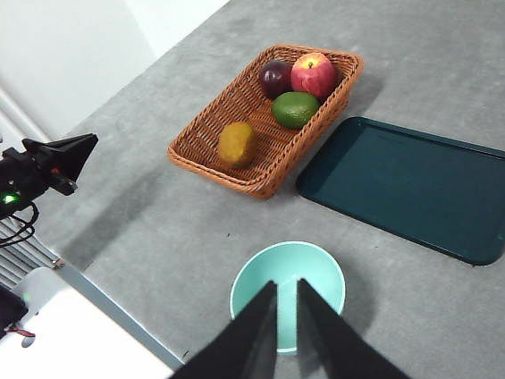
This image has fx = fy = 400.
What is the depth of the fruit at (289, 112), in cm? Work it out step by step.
Real size ≈ 6.0 cm
Opposite edges: (279, 124), (307, 93)
Apparent size = sqrt((307 - 279)^2 + (124 - 93)^2) = 42 px
Distance from the camera = focal length * real size / apparent size = 400 * 6.0 / 42 = 57.1 cm
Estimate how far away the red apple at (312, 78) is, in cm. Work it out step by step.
Real size ≈ 6.4 cm
Opposite edges: (307, 92), (323, 54)
Apparent size = sqrt((323 - 307)^2 + (92 - 54)^2) = 41 px
Distance from the camera = focal length * real size / apparent size = 400 * 6.4 / 41 = 62.4 cm
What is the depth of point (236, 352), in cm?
8.1
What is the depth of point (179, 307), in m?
0.492
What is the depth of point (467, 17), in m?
0.706
